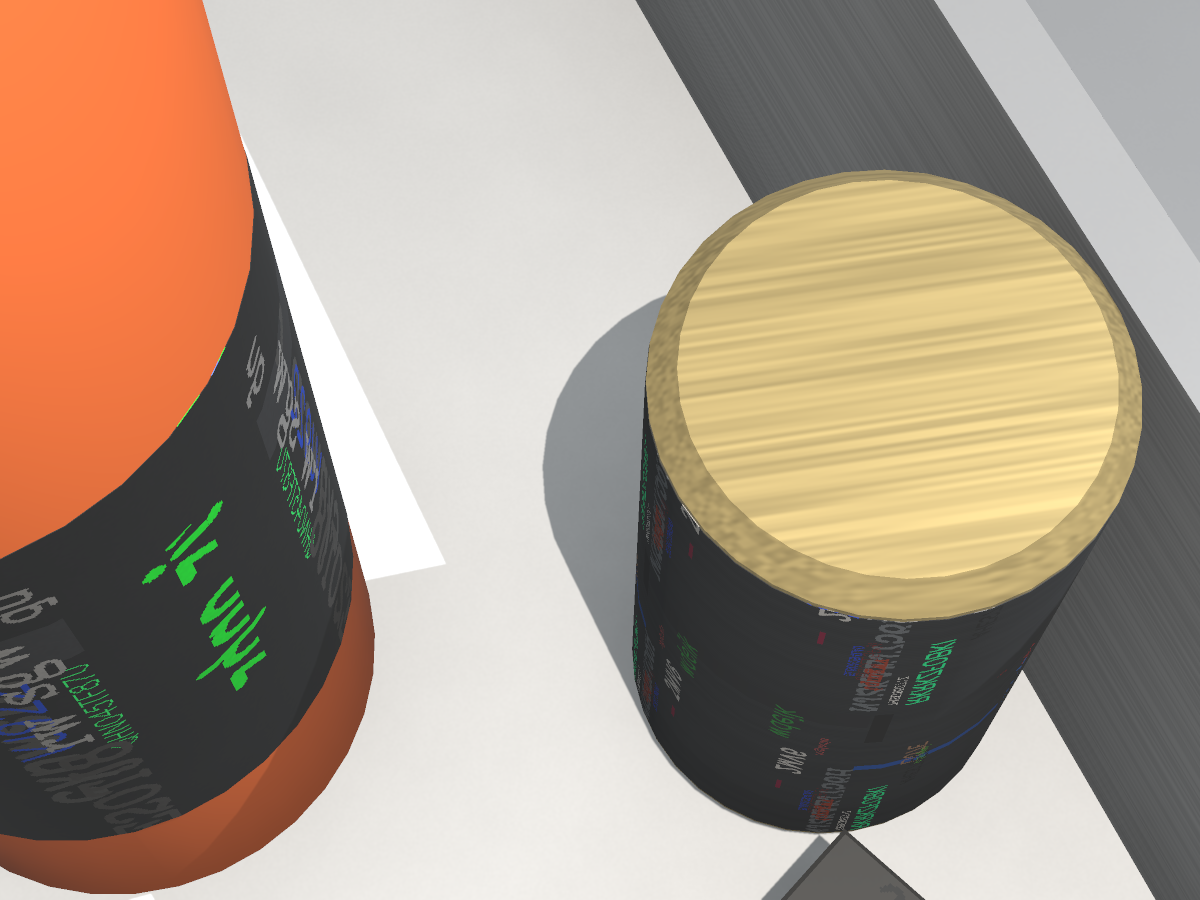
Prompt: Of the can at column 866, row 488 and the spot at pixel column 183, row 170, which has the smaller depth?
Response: The spot at pixel column 183, row 170

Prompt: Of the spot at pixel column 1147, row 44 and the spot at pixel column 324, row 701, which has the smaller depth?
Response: The spot at pixel column 324, row 701

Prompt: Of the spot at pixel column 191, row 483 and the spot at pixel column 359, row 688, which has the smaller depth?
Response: The spot at pixel column 191, row 483

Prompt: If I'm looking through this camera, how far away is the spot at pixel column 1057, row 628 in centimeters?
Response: Around 37.2 centimeters

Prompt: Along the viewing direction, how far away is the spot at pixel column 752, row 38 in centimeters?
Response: Around 39.6 centimeters

